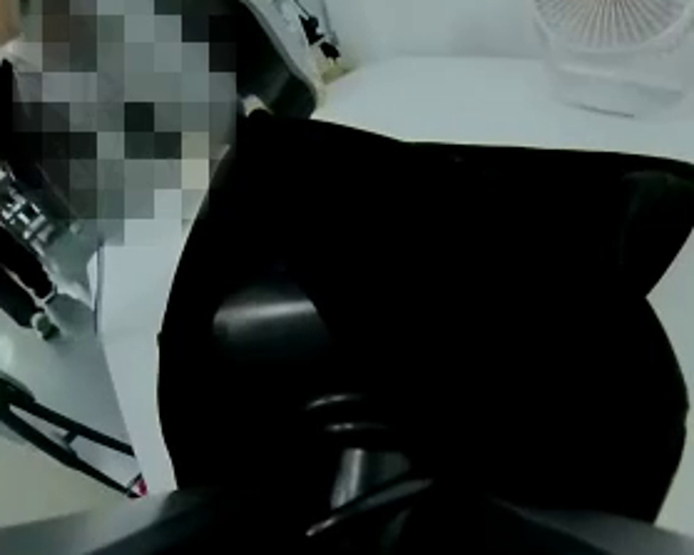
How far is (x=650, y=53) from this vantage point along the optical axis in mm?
220

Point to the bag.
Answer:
(491, 297)

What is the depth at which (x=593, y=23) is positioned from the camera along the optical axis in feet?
0.80

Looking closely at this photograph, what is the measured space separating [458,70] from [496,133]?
0.22 meters

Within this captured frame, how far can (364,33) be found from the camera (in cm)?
63.2

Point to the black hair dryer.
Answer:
[314,419]

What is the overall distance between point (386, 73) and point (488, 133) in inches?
12.33

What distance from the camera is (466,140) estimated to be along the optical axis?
339 millimetres

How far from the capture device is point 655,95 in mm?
279

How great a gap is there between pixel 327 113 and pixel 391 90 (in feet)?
0.32

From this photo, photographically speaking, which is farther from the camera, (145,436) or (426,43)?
(426,43)

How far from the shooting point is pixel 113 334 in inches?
13.43

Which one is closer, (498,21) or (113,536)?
(113,536)

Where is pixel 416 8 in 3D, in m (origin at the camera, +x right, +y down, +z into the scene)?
(0.110, -0.444, 0.546)

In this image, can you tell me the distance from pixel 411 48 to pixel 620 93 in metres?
0.41

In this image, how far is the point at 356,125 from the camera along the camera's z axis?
0.45m

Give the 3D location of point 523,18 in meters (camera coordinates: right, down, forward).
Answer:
(0.246, -0.371, 0.449)

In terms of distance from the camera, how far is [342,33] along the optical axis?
0.66 metres

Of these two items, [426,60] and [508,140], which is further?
[426,60]
